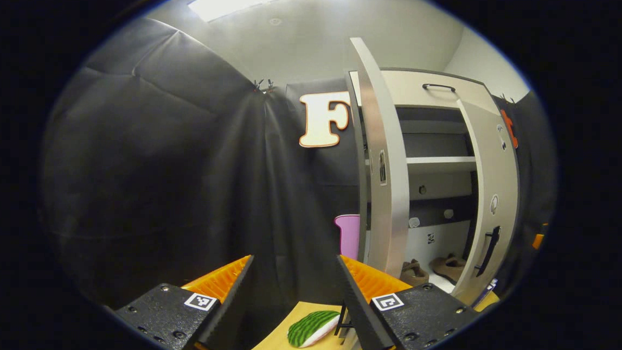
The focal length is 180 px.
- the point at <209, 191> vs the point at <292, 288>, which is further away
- My answer is the point at <292, 288>.
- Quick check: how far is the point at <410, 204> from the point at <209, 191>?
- That's roughly 67.7 centimetres.
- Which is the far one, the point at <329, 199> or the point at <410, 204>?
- The point at <329, 199> is farther.
